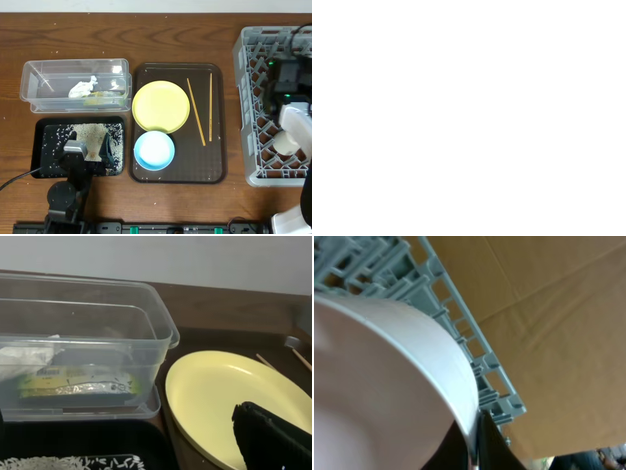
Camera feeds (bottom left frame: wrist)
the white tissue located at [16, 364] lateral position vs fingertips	4 in to the left
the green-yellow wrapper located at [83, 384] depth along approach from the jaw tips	6 in
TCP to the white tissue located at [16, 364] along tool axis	5 in
